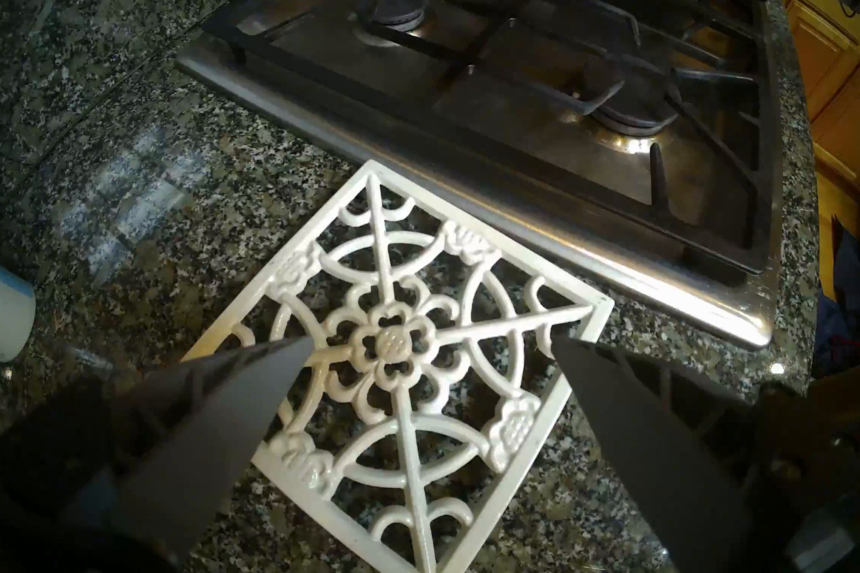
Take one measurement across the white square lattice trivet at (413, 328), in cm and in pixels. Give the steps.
Physical span ≈ 17.1 cm
Edge pixels: (298, 505), (483, 223)
Span in pixels = √((483 - 298)² + (505 - 223)²) = 337 px
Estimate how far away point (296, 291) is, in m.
0.198
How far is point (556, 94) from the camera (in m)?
0.251
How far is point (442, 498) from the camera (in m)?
0.154
